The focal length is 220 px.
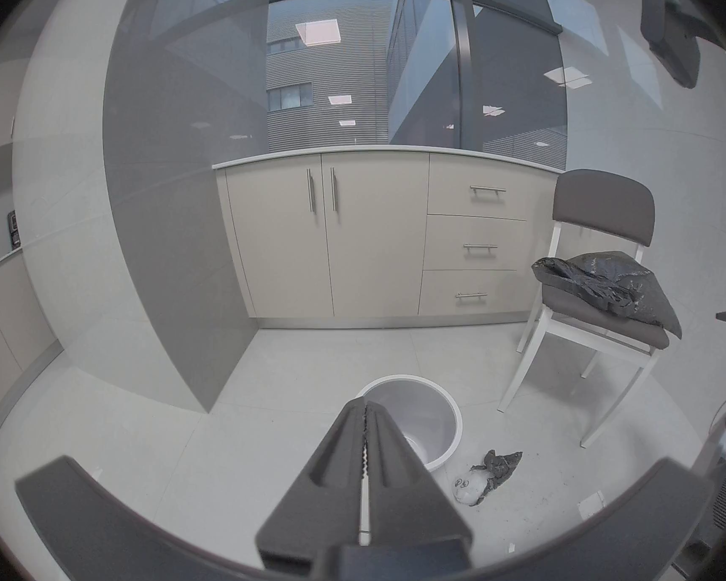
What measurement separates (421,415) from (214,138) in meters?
1.152

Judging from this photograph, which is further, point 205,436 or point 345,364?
point 345,364

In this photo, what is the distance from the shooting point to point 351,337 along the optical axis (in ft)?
3.360

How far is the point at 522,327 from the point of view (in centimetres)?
101.9

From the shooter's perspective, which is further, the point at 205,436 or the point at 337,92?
the point at 337,92

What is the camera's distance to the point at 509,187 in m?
0.699

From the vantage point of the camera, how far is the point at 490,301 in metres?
0.935

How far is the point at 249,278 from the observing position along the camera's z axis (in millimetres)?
884

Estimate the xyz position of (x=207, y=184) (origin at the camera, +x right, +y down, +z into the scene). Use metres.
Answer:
(-0.556, -0.382, 0.632)

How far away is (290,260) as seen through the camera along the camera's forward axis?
0.848 meters

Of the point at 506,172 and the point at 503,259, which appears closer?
the point at 506,172

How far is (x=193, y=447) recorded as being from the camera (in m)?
0.490

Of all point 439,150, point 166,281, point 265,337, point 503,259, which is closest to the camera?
point 166,281

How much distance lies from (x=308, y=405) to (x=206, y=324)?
45.9cm

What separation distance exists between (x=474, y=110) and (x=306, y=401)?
1703mm

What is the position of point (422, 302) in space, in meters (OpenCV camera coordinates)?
(0.263, 0.053, 0.941)

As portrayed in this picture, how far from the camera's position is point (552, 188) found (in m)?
0.682

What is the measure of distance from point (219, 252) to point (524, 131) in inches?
71.88

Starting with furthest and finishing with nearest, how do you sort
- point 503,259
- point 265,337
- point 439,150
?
point 265,337 > point 503,259 > point 439,150

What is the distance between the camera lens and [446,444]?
38.8 centimetres

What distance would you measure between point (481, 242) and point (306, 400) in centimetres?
90.1

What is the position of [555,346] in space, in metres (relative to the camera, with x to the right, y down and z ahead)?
(0.968, 0.281, 0.856)

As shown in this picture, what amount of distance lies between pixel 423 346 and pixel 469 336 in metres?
0.256
